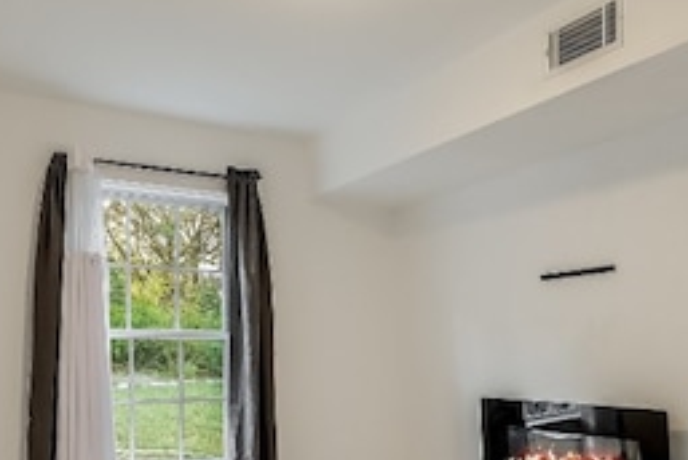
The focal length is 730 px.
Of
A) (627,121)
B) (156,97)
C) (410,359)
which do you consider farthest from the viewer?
(410,359)

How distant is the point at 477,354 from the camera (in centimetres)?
418

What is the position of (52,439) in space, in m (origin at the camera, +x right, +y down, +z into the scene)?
(-1.47, 1.07, 3.57)

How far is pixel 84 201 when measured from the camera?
391cm

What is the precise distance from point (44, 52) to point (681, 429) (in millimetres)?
3217

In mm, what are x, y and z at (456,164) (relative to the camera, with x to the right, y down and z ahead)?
(584, -311, 3902)

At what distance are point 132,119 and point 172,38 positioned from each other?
1048mm

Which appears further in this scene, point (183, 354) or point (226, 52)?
point (183, 354)

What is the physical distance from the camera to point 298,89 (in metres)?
3.88

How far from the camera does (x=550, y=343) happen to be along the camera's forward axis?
146 inches

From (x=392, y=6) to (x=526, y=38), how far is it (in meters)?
0.57

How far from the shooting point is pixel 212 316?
14.4 ft

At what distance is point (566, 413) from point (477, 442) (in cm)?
83

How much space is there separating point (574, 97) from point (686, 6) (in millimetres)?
546

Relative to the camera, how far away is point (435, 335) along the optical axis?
4535 mm

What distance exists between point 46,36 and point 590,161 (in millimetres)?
2497

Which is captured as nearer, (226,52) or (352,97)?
(226,52)

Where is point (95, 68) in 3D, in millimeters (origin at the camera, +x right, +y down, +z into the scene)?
(-1158, -721, 3583)

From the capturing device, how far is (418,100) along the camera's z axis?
12.2 ft

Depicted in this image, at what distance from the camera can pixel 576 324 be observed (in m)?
3.58

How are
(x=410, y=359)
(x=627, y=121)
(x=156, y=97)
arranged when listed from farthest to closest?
(x=410, y=359)
(x=156, y=97)
(x=627, y=121)

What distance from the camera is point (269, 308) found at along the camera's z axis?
170 inches
